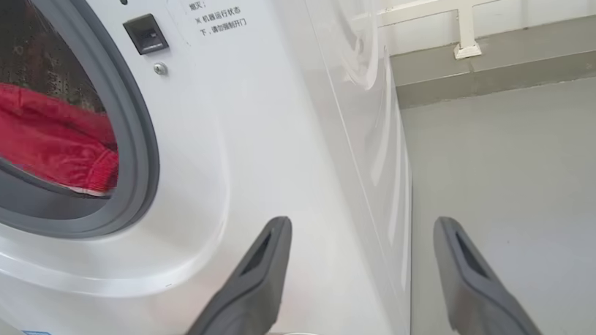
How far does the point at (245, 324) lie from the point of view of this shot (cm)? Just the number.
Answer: 7.2
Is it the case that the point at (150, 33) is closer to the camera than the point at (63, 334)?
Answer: yes
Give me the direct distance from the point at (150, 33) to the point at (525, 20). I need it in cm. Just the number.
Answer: 105.0
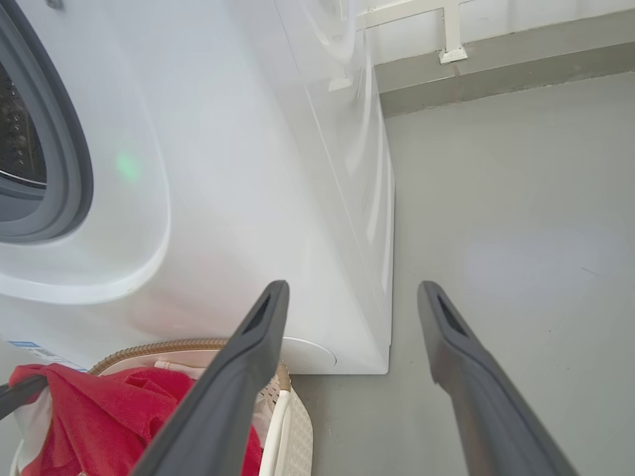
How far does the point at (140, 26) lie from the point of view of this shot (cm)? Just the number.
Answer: 14.9
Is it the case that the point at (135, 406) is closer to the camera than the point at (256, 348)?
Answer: no
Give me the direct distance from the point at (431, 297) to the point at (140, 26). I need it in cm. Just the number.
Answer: 17.0
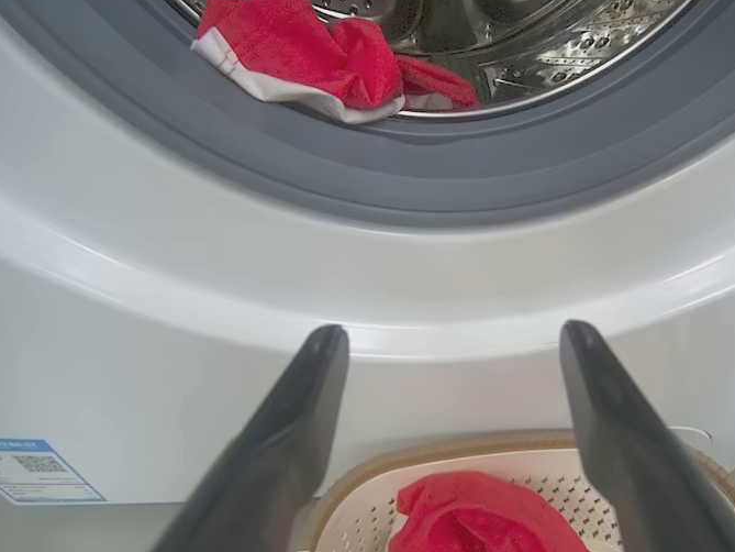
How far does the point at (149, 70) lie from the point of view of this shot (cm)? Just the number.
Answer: 19.9
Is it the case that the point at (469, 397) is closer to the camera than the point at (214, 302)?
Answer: no
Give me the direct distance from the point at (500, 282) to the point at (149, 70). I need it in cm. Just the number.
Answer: 18.1
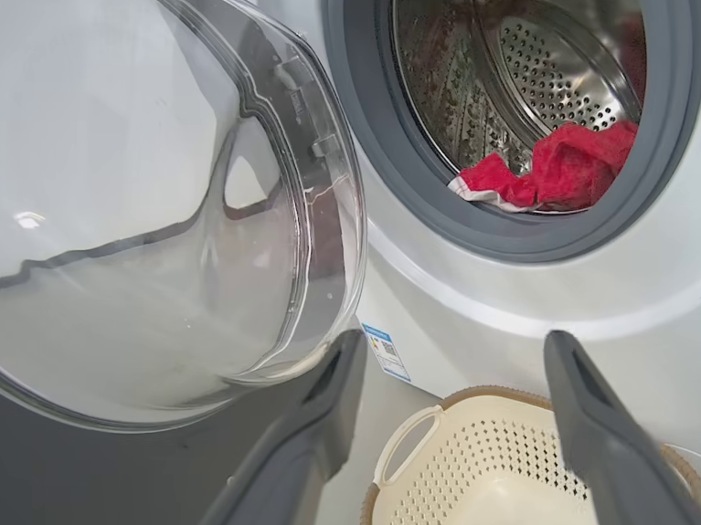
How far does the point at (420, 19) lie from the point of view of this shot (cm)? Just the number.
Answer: 56.8
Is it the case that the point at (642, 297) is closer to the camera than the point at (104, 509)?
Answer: no
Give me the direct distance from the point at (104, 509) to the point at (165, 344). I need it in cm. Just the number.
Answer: 9.7
